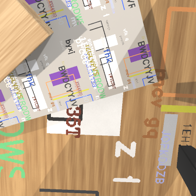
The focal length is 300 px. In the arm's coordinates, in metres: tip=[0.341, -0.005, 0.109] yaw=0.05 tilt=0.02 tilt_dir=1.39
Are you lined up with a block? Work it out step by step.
Block: pixel (4, 36)
Going straight down, the gripper lands at: (85, 90)
Gap right in the image ≈ -0.055 m
Gap up in the image ≈ 0.046 m
Image right, in the arm's axes = (cos(yaw), sin(yaw)) = (cos(0.05), sin(0.05)) = (0.999, 0.050)
Image up, in the arm's axes = (-sin(yaw), cos(yaw)) = (-0.050, 0.999)
Move = gap right × image right + gap up × image up = -0.055 × (0.999, 0.050) + 0.046 × (-0.050, 0.999) = (-0.057, 0.043) m
Goal = tip + move = (0.341, -0.005) + (-0.057, 0.043) = (0.284, 0.038) m
Distance to move = √((-0.057)² + 0.043²) = 0.071 m
Lined up (within 0.02 m)? 0.071 ≥ 0.02, so no
